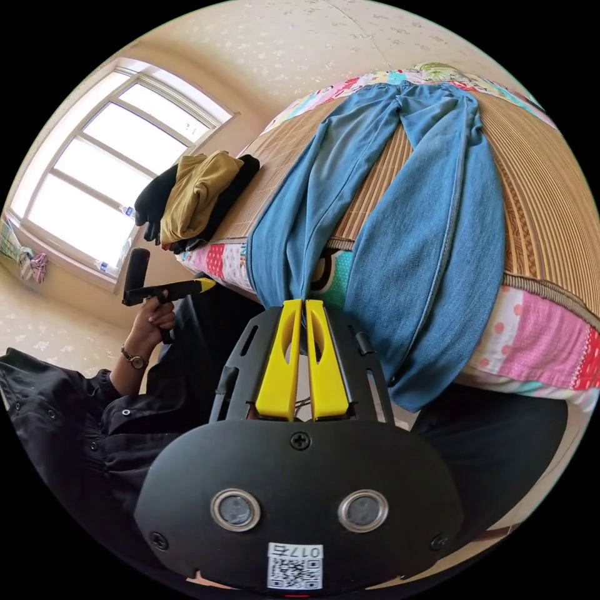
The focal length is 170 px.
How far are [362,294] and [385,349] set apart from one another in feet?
0.170

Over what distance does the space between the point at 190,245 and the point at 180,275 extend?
930 mm

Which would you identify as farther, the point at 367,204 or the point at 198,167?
the point at 198,167

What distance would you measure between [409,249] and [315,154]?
0.233 m

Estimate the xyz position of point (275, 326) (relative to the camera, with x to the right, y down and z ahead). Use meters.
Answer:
(-0.014, 0.011, 0.095)

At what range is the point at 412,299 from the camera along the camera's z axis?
11.4cm

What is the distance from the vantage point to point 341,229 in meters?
0.168

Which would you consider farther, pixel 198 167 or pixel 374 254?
pixel 198 167

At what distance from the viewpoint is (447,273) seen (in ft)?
0.326

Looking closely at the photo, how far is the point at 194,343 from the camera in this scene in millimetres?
328

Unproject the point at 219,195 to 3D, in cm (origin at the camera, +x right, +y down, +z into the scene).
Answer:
(-21.0, -29.1, 37.5)

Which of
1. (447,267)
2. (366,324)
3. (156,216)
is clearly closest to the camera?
(447,267)

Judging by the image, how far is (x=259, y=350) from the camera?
8.1 centimetres

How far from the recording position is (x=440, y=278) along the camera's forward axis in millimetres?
102

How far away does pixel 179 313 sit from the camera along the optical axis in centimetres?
37.4

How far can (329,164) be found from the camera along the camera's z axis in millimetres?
200

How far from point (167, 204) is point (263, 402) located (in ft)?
2.105

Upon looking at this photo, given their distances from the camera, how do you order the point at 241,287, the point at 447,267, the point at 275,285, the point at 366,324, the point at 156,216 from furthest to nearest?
the point at 156,216 → the point at 241,287 → the point at 275,285 → the point at 366,324 → the point at 447,267

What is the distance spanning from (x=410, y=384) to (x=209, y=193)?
0.509m

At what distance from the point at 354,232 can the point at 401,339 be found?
10.7 cm

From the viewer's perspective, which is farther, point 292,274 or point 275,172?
point 275,172

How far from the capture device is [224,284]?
14.08 inches

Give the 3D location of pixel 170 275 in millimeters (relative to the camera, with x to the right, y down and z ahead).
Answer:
(-984, -240, 1102)
